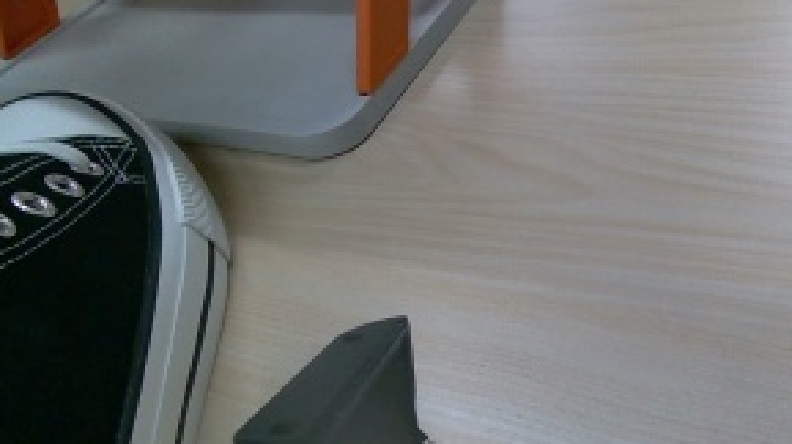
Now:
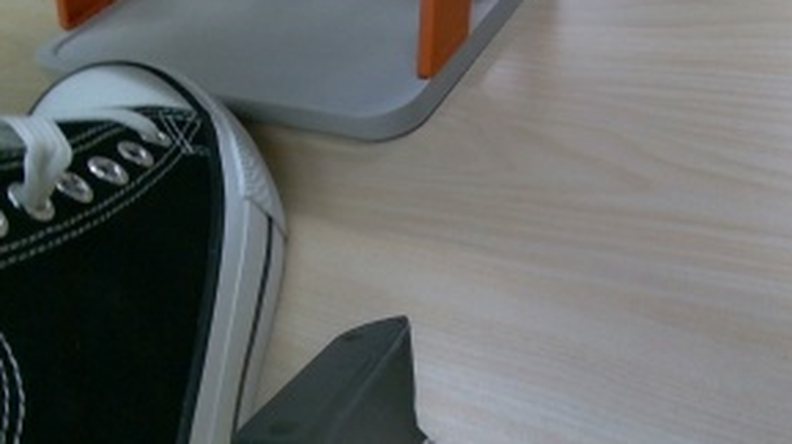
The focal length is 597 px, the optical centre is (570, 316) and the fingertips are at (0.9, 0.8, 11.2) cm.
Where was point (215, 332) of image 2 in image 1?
[152, 361]
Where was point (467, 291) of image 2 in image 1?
[412, 306]
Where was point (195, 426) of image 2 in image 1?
out of view
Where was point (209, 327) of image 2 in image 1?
[145, 357]
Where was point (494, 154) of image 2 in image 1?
[439, 168]
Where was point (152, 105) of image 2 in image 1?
[84, 135]
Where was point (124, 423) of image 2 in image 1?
out of view
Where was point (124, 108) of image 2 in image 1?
[54, 140]
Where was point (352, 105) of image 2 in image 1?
[291, 124]
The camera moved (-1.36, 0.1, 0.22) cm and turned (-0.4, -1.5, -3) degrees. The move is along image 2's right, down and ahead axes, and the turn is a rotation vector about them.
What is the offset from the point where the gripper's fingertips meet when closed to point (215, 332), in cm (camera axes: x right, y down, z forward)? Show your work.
In image 1: (152, 361)
Lens distortion: small
With the camera's turn undone = (152, 361) rotated by (0.4, 1.5, 3) degrees = (173, 335)
Parallax in x = 173 - 215 = -42 px
Pixels from centre = 173 - 570 = -397 px
Depth = (focal length * move right - pixels from centre * move ahead) / parallax = (597 * (-1.36) - (-397) * 0.22) / (-42) = (-811.92 - (-87.34)) / (-42) = -724.58 / (-42) = 17.3 cm
Right of the camera = (x - centre x) * depth / focal length = (215 - 570) * 17.3 / 597 = -10.3 cm
Down from the camera = (y - centre y) * depth / focal length = (332 - 316) * 17.3 / 597 = 0.5 cm
From the fingertips = (right, down, depth) - fingertips = (-10.3, 0.5, 17.3) - (0.9, 0.8, 11.2) = (-11.2, -0.3, 6.1) cm
Between the fingers? no
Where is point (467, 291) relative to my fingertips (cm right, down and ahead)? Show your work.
In image 1: (412, 306)
Lens distortion: small
With the camera's turn undone = (412, 306) rotated by (0.4, 1.5, 3) degrees = (429, 294)
Parallax in x = 429 - 467 = -38 px
Pixels from centre = 429 - 570 = -141 px
Depth = (focal length * move right - pixels from centre * move ahead) / parallax = (597 * (-1.36) - (-141) * 0.22) / (-38) = (-811.92 - (-31.02)) / (-38) = -780.9 / (-38) = 20.6 cm
Right of the camera = (x - centre x) * depth / focal length = (467 - 570) * 20.6 / 597 = -3.6 cm
Down from the camera = (y - centre y) * depth / focal length = (291 - 316) * 20.6 / 597 = -0.9 cm
From the fingertips = (right, down, depth) - fingertips = (-3.6, -0.9, 20.6) - (0.9, 0.8, 11.2) = (-4.5, -1.7, 9.4) cm
Between the fingers? no
